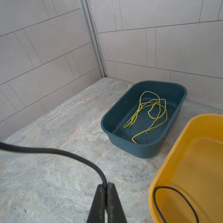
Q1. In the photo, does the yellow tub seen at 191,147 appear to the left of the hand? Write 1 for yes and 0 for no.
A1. 0

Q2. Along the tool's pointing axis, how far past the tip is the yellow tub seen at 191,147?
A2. roughly 16.6 cm

